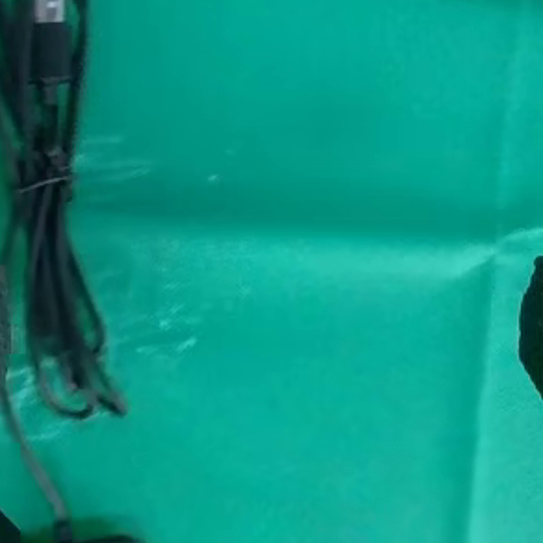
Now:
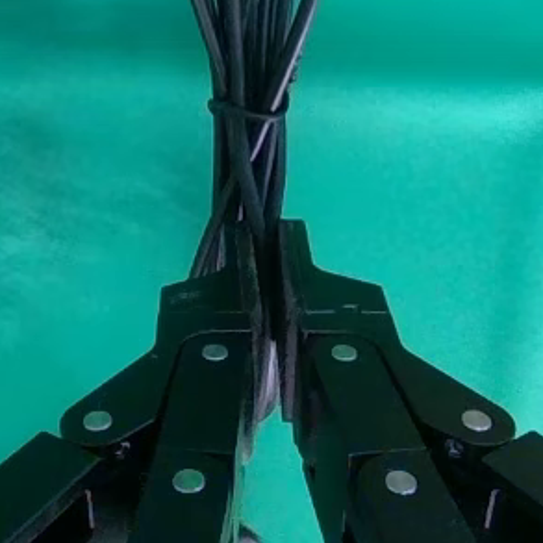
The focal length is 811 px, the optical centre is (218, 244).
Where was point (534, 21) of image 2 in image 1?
[462, 190]
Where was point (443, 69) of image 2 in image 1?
[391, 229]
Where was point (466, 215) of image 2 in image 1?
[416, 346]
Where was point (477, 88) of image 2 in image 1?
[419, 243]
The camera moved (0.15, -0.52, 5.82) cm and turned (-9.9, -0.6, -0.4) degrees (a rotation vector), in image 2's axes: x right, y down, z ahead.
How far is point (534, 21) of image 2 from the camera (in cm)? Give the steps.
Same point in image 1: (462, 190)
Lens distortion: small
Without the rotation = (462, 190) rotated by (9.9, 0.6, 0.4) degrees = (479, 48)
Shift in x = 479 - 534 = -55 px
Pixels from centre = 479 - 218 = 261 px
Depth = (focal length * move right - pixels from centre * move ahead) / shift = (811 * 0.15 - 261 * 5.82) / (-55) = (121.65 - 1519.02) / (-55) = -1397.37 / (-55) = 25.4 cm
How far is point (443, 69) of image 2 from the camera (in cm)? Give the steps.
Same point in image 1: (391, 229)
Lens distortion: small
Without the rotation = (391, 229) rotated by (9.9, 0.6, 0.4) degrees = (404, 88)
Shift in x = 404 - 443 = -39 px
Pixels from centre = 404 - 218 = 186 px
Depth = (focal length * move right - pixels from centre * move ahead) / shift = (811 * 0.15 - 186 * 5.82) / (-39) = (121.65 - 1082.52) / (-39) = -960.87 / (-39) = 24.6 cm
